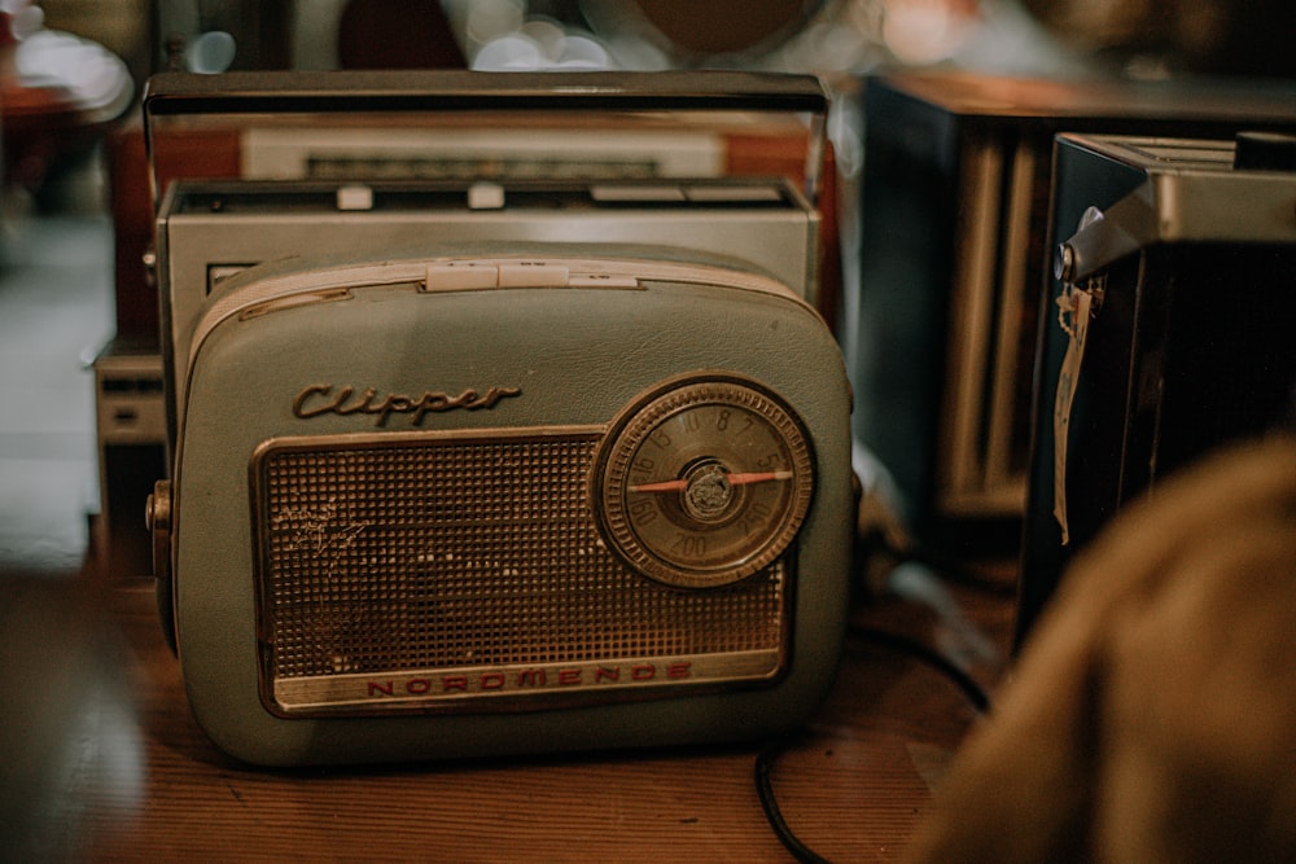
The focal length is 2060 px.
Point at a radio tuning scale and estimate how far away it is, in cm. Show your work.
Position in the image: (703, 481)
Edges: (607, 538), (798, 424)
Size in pixels = √((798 - 607)² + (538 - 424)²) = 222 px
Physical size ≈ 8.8 cm
Depth = focal length · physical size / size in pixels = 2060 · 8.8 / 222 = 81.7 cm
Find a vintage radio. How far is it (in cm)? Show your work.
Position in the image: (504, 469)
Edges: (157, 490), (846, 459)
Size in pixels = √((846 - 157)² + (490 - 459)²) = 690 px
Physical size ≈ 27.1 cm
Depth = focal length · physical size / size in pixels = 2060 · 27.1 / 690 = 80.9 cm
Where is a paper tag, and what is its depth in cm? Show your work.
Position in the image: (1067, 391)
Edges: (1062, 542), (1075, 288)
Size in pixels = √((1075 - 1062)² + (542 - 288)²) = 254 px
Physical size ≈ 10.1 cm
Depth = focal length · physical size / size in pixels = 2060 · 10.1 / 254 = 81.9 cm
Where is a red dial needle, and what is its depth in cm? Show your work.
Position in the image: (729, 477)
Edges: (627, 488), (792, 474)
Size in pixels = √((792 - 627)² + (488 - 474)²) = 166 px
Physical size ≈ 6.5 cm
Depth = focal length · physical size / size in pixels = 2060 · 6.5 / 166 = 80.7 cm
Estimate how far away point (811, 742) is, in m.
0.88
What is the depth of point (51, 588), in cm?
100.1
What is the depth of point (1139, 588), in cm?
51.8
